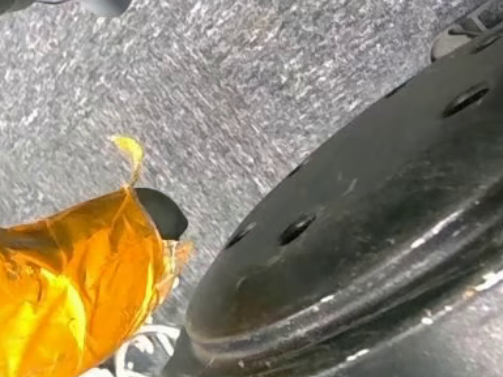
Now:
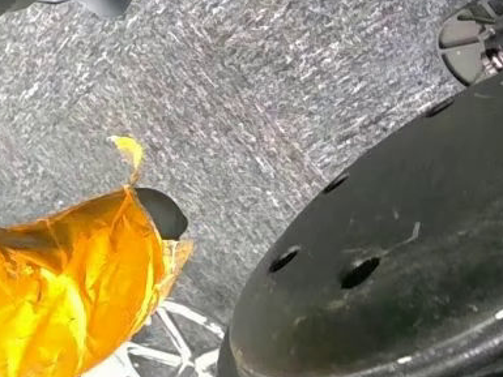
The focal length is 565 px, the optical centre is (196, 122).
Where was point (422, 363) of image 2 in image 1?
[344, 300]
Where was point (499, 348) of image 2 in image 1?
[414, 277]
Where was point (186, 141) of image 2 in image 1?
[184, 164]
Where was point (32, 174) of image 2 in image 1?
[32, 201]
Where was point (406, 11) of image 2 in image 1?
[398, 27]
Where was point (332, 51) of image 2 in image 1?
[326, 69]
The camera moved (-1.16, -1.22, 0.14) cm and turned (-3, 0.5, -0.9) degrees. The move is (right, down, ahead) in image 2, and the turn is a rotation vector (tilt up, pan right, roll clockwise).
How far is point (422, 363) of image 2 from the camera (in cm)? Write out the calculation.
In image 1: (344, 300)
Lens distortion: small
With the camera's turn undone = (344, 300) rotated by (3, -0.5, 0.9) degrees = (334, 270)
Shift in y = 270 − 363 = -93 px
Pixels from centre = 270 − 122 = 148 px
Depth = (focal length × move down − pixels from centre × move ahead) / shift = (565 × (-1.22) − 148 × 0.14) / (-93) = (-689.3 − 20.72) / (-93) = -710.02 / (-93) = 7.6 cm
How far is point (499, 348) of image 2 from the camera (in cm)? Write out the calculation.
In image 1: (414, 277)
Lens distortion: small
With the camera's turn undone = (414, 277) rotated by (3, -0.5, 0.9) degrees = (403, 248)
Shift in y = 248 − 348 = -100 px
Pixels from centre = 248 − 122 = 126 px
Depth = (focal length × move down − pixels from centre × move ahead) / shift = (565 × (-1.22) − 126 × 0.14) / (-100) = (-689.3 − 17.64) / (-100) = -706.94 / (-100) = 7.1 cm
